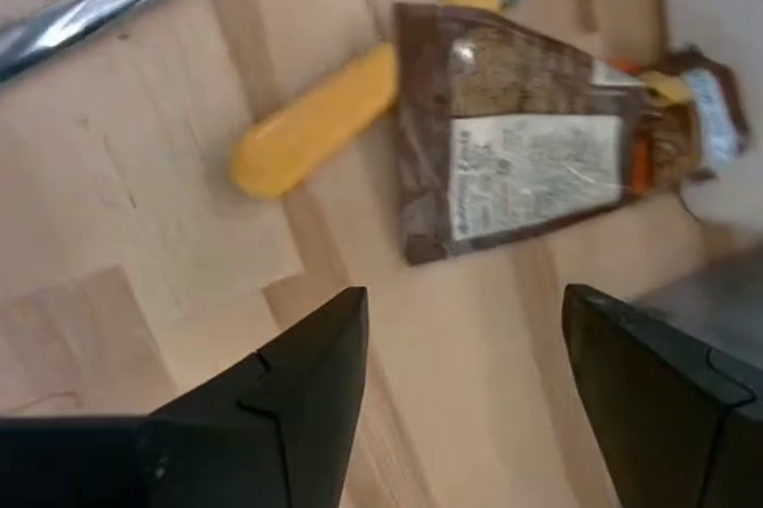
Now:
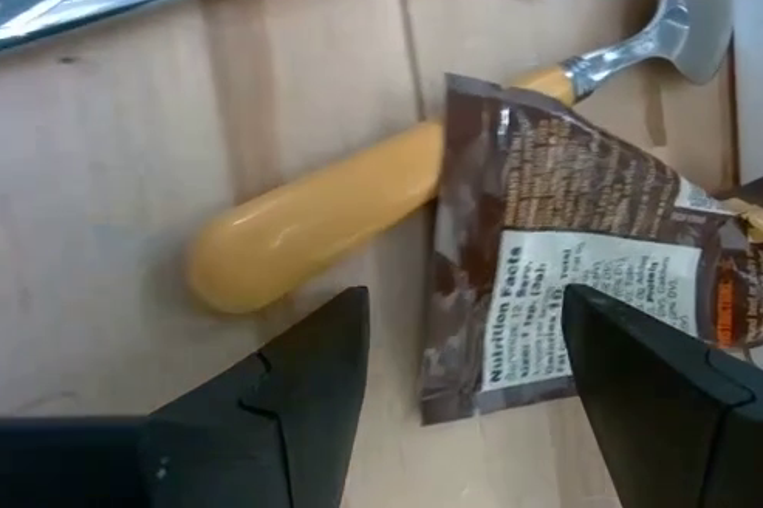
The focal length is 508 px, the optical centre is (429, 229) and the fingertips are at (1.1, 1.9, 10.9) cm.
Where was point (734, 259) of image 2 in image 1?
[646, 121]
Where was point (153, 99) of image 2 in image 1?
[184, 54]
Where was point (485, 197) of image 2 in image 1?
[434, 96]
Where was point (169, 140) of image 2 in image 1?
[200, 81]
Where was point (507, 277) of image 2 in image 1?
[461, 155]
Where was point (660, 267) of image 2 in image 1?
[584, 134]
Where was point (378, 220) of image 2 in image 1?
[356, 122]
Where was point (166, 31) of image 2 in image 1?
[182, 4]
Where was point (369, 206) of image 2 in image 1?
[348, 113]
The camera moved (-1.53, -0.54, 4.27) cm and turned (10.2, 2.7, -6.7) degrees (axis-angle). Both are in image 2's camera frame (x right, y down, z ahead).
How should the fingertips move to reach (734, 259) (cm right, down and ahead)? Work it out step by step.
Match in image 1: (646, 121)
Lens distortion: small
With the camera's turn undone = (646, 121) rotated by (-10.2, -2.7, 6.7) degrees = (620, 238)
Disparity in x = 620 - 734 = -114 px
Pixels from centre = 620 - 429 = 191 px
Depth = (focal length × move right - pixels from centre × move ahead) / disparity = (508 × (-1.53) - 191 × 4.27) / (-114) = (-777.24 - 815.57) / (-114) = -1592.81 / (-114) = 14.0 cm
Right of the camera = (x - centre x) × depth / focal length = (734 - 429) × 14.0 / 508 = 8.4 cm
Down from the camera = (y - centre y) × depth / focal length = (259 - 229) × 14.0 / 508 = 0.8 cm
Offset = (right, down, depth) - fingertips = (8.4, 0.8, 14.0) - (1.1, 1.9, 10.9) = (7.3, -1.1, 3.1) cm
Between the fingers? no
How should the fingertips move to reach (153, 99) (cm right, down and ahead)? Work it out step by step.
Match in image 1: (184, 54)
Lens distortion: small
With the camera's turn undone = (184, 54) rotated by (-10.2, -2.7, 6.7) degrees = (183, 120)
Disparity in x = 183 - 153 = 30 px
Pixels from centre = 183 - 429 = -246 px
Depth = (focal length × move right - pixels from centre × move ahead) / disparity = (508 × (-1.53) - (-246) × 4.27) / 30 = (-777.24 - (-1050.42)) / 30 = 273.18 / 30 = 9.1 cm
Right of the camera = (x - centre x) × depth / focal length = (153 - 429) × 9.1 / 508 = -4.9 cm
Down from the camera = (y - centre y) × depth / focal length = (99 - 229) × 9.1 / 508 = -2.3 cm
Offset = (right, down, depth) - fingertips = (-4.9, -2.3, 9.1) - (1.1, 1.9, 10.9) = (-6.0, -4.2, -1.8) cm
Between the fingers? no
